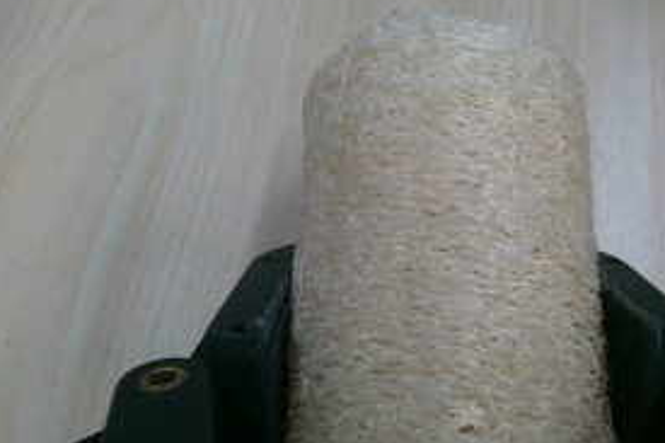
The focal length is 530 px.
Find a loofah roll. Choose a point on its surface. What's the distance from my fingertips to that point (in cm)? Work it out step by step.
Where the fingertips would meet: at (434, 282), depth ≈ 11.2 cm
Loofah roll: at (453, 439), depth ≈ 5.3 cm
Ahead = object depth - fingertip depth = 5.3 - 11.2 = -5.9 cm
Right of the fingertips ≈ -0.4 cm
Down from the fingertips ≈ 1.2 cm
Total distance = sqrt(ahead^2 + right^2 + down^2) = sqrt((-5.9)^2 + (-0.4)^2 + 1.2^2) = 6.0 cm
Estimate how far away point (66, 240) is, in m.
0.117
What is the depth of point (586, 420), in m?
0.060
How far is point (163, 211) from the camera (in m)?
0.120
